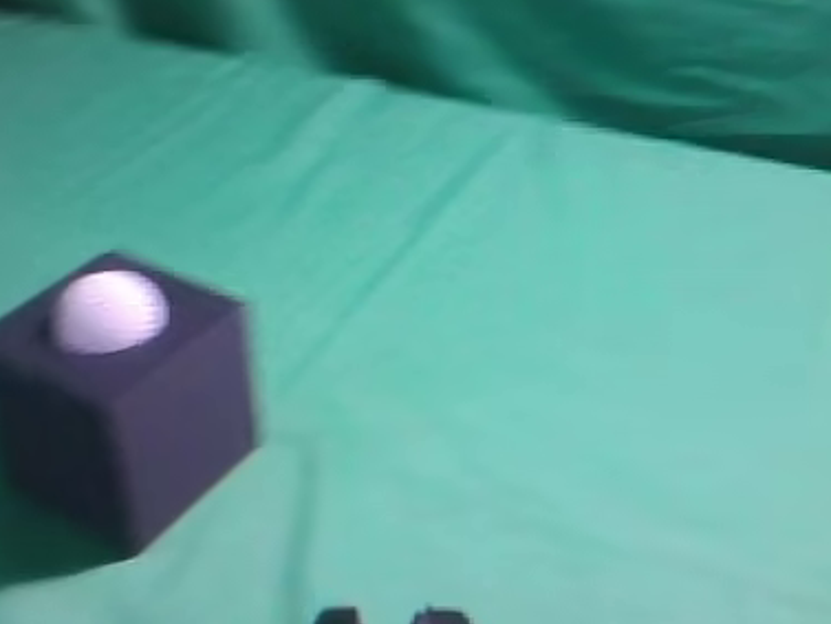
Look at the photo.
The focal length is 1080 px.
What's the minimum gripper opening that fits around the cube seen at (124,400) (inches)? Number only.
4.7
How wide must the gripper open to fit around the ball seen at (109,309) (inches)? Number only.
1.8
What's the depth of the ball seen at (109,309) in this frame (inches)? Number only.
16.5
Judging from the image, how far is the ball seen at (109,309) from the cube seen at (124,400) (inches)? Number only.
1.6
